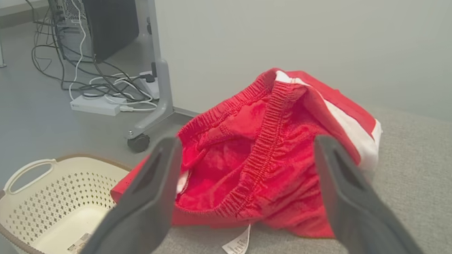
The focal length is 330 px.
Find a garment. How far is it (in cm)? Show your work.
Position in the image: (261, 154)
Endpoints: (270, 226), (284, 71)
Apparent size = sqrt((284 - 270)^2 + (226 - 71)^2) = 156 px
Real size ≈ 13.1 cm
Depth = focal length * real size / apparent size = 330 * 13.1 / 156 = 27.7 cm
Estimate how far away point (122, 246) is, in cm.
7.2
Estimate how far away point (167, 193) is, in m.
0.09
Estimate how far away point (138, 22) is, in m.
2.02
